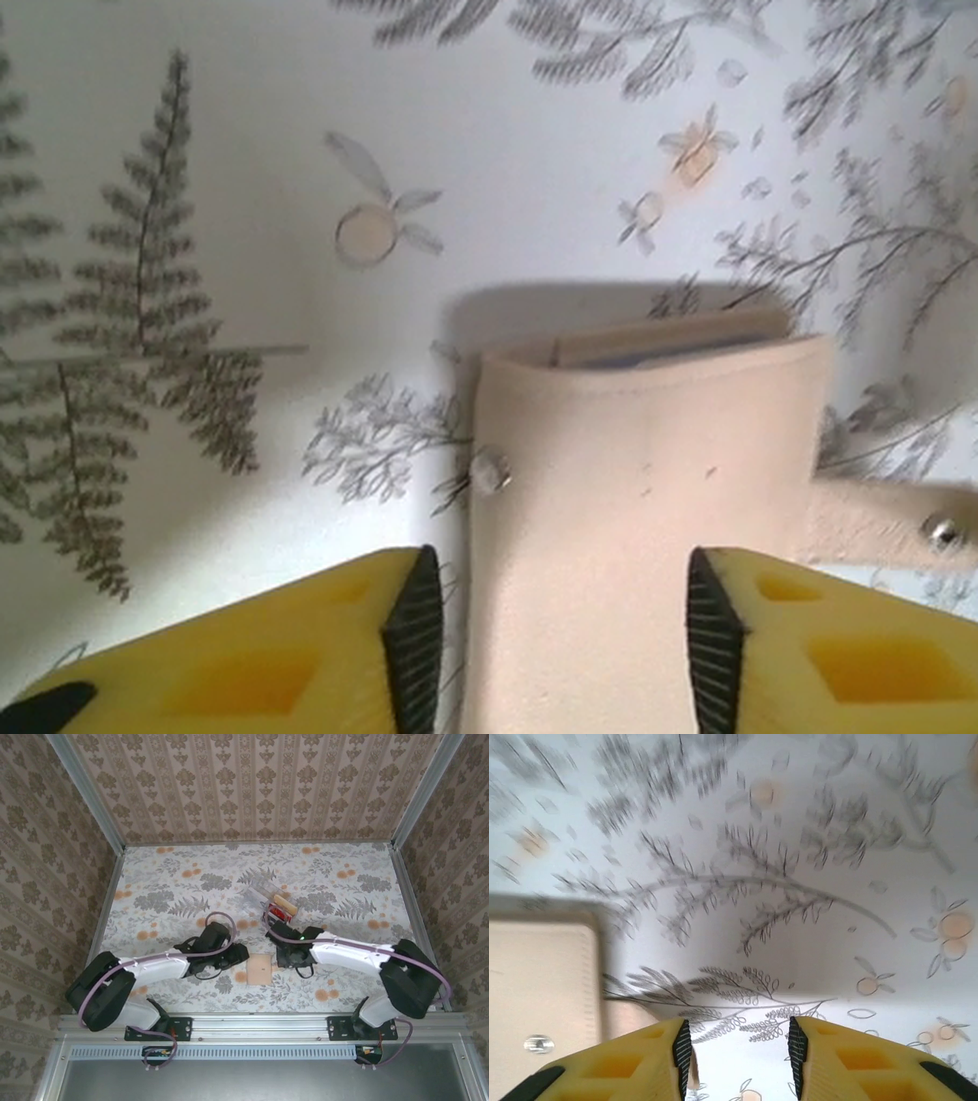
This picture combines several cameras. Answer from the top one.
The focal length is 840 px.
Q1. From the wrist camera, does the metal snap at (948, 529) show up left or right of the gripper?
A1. right

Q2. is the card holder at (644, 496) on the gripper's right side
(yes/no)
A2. yes

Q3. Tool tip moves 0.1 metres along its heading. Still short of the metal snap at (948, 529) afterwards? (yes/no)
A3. no

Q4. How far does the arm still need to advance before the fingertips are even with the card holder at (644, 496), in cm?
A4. 3.6 centimetres

